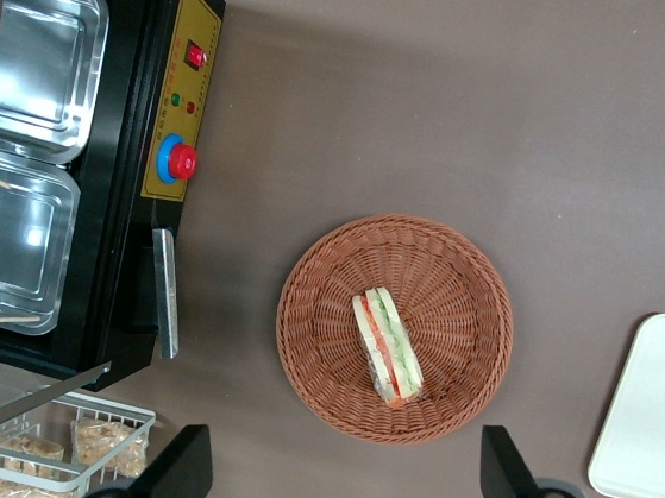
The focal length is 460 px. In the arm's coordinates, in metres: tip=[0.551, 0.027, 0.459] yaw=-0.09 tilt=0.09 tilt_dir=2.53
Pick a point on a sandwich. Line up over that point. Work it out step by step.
Sandwich: pixel (389, 347)
Where the gripper would land: (399, 283)
Offset right in the picture ~ -0.010 m
Offset up in the picture ~ -0.068 m
Picture right, in the arm's axes = (cos(yaw), sin(yaw)) = (cos(-0.09), sin(-0.09)) = (0.996, -0.090)
Picture up, in the arm's axes = (-sin(yaw), cos(yaw)) = (0.090, 0.996)
Move = offset right * picture right + offset up * picture up = -0.010 * (0.996, -0.090) + (-0.068) * (0.090, 0.996) = (-0.016, -0.067) m
New position = tip + move = (0.551, 0.027) + (-0.016, -0.067) = (0.535, -0.040) m
Distance to move = sqrt((-0.016)**2 + (-0.067)**2) = 0.069 m
Lined up before moving (within 0.02 m)? 0.069 >= 0.02, so no
